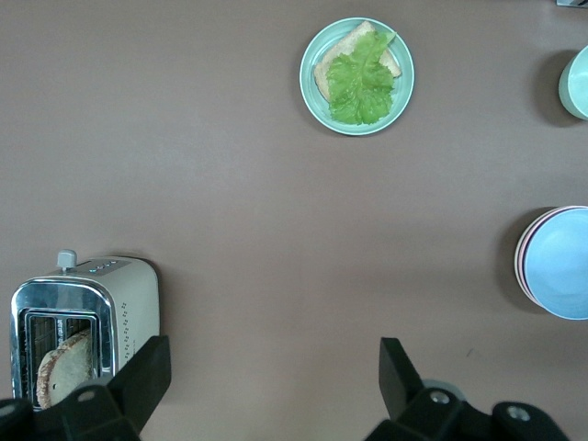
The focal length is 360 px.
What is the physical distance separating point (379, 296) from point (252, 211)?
29.1cm

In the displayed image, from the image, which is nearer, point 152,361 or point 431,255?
point 152,361

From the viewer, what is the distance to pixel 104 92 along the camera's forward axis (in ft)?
2.12

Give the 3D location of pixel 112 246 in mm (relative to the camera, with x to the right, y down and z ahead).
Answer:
(-351, 42, 674)

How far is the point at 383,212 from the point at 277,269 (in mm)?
227

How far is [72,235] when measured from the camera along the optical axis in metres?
0.67

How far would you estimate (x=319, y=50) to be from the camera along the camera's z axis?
629mm

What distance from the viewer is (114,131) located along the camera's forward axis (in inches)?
25.76

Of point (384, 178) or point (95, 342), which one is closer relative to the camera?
point (95, 342)

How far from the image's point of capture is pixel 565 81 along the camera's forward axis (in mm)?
614

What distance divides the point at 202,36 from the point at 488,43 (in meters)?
0.52

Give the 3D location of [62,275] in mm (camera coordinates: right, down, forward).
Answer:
(-349, 75, 525)

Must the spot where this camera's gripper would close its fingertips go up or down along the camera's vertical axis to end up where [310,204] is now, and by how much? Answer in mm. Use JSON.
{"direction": "up", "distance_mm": 99}

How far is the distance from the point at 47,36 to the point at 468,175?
2.654ft

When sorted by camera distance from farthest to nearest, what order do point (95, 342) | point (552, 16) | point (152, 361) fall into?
1. point (552, 16)
2. point (95, 342)
3. point (152, 361)

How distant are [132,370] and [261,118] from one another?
58.4 centimetres

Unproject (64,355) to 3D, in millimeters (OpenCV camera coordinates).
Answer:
(-321, 180, 487)

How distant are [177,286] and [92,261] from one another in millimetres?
154

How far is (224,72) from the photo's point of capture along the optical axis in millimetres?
644

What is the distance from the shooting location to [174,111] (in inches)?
25.61

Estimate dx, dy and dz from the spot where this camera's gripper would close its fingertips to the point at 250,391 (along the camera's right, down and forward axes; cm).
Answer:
(-8.1, 26.8, 53.5)

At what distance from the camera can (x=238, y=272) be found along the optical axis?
2.220 ft

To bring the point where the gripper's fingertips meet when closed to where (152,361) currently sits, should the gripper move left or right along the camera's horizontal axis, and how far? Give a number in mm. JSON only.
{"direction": "left", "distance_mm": 44}

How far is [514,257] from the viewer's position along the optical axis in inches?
26.55

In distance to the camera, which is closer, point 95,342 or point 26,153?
point 95,342

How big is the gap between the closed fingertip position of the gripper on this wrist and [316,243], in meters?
0.51

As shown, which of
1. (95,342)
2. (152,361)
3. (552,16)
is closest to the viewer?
(152,361)
